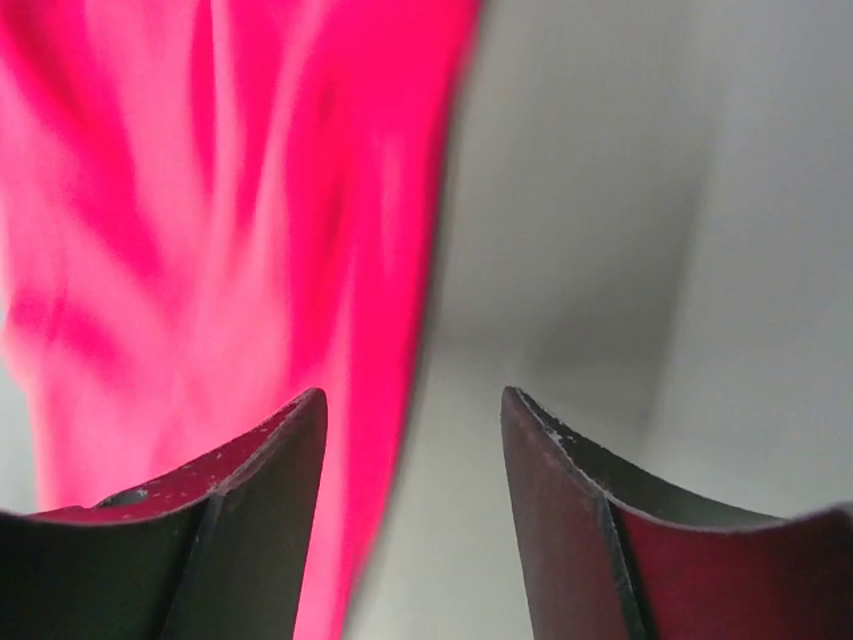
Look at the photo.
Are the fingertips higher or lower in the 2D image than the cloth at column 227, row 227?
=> Lower.
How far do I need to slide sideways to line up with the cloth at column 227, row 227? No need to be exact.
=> 67 millimeters left.
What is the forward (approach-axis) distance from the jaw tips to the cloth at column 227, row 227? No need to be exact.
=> 65 millimeters.
